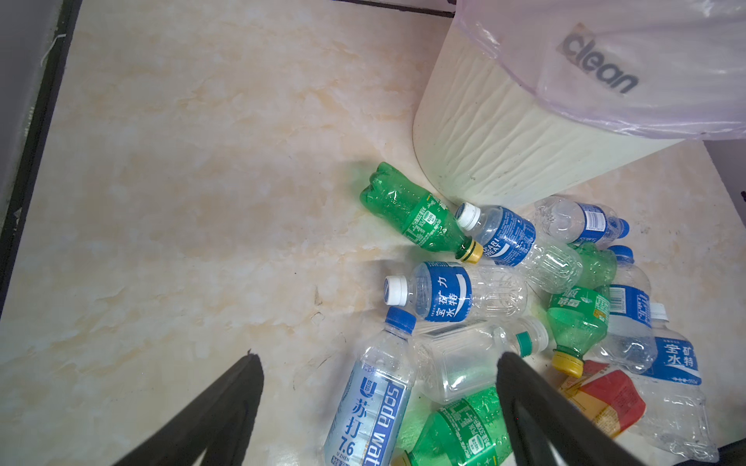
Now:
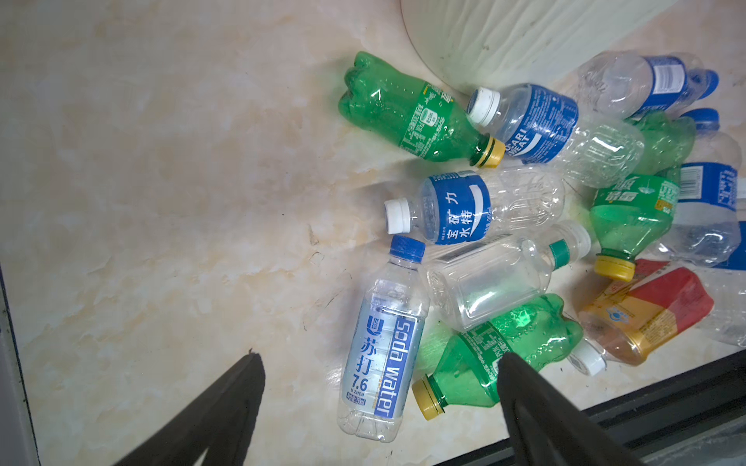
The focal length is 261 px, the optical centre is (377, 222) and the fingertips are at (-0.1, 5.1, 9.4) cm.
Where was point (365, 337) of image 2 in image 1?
[358, 398]
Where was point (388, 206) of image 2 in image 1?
[390, 280]
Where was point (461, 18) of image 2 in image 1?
[458, 156]
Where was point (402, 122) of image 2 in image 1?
[407, 216]
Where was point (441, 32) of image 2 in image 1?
[442, 161]
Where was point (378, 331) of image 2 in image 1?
[370, 394]
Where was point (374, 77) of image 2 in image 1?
[392, 181]
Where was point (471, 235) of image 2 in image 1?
[455, 315]
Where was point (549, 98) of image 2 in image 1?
[515, 220]
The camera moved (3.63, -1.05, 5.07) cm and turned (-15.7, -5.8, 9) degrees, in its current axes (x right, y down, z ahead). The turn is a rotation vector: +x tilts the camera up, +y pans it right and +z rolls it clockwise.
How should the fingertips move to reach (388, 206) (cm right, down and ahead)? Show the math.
Match in image 1: (390, 280)
Lens distortion: small
With the camera's turn undone = (390, 280) rotated by (15.7, 5.8, -9) degrees = (419, 203)
Shift in x = 419 - 388 = 31 px
Pixels from centre = 419 - 377 = 42 px
Depth = (focal length * move right - pixels from centre * move ahead) / shift = (261 * 3.63 - 42 * 5.07) / 31 = (947.43 - 212.94) / 31 = 734.49 / 31 = 23.7 cm
Right of the camera = (x - centre x) * depth / focal length = (388 - 377) * 23.7 / 261 = 1.0 cm
Down from the camera = (y - centre y) * depth / focal length = (206 - 222) * 23.7 / 261 = -1.5 cm
Offset = (right, down, depth) - fingertips = (1.0, -1.5, 23.7) - (-0.1, 5.1, 9.4) = (1.1, -6.6, 14.3) cm
Would the fingertips close on that exact spot? no
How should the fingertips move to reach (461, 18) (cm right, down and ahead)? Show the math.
Match in image 1: (458, 156)
Lens distortion: small, but non-square pixels can throw off triangulation
Estimated depth ≈ 20.8 cm
Right of the camera ≈ 6.7 cm
Down from the camera ≈ -15.2 cm
Offset = (right, down, depth) - fingertips = (6.7, -15.2, 20.8) - (-0.1, 5.1, 9.4) = (6.8, -20.3, 11.4) cm
Would the fingertips close on that exact spot? no
